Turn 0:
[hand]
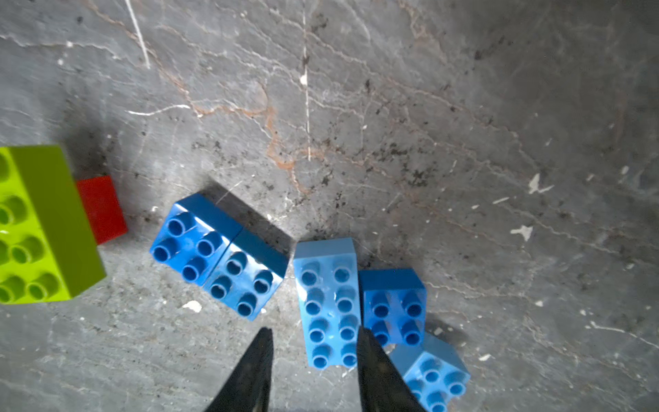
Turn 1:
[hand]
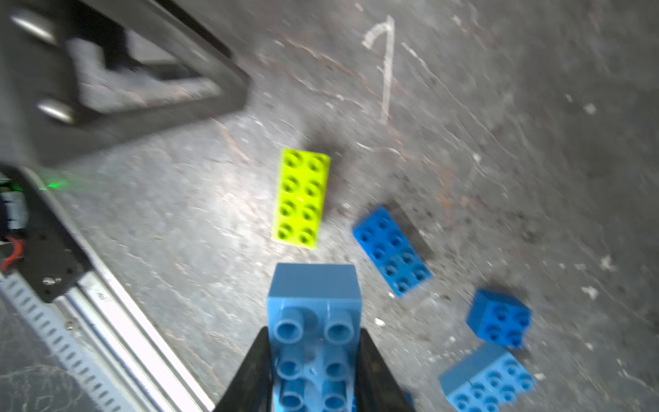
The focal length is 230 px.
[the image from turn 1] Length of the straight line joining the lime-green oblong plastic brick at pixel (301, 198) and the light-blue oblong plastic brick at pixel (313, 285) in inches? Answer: 3.5
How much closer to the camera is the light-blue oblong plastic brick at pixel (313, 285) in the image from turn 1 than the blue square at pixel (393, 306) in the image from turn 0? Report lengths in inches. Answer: 1.3
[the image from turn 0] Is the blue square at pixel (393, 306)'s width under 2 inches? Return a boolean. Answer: true
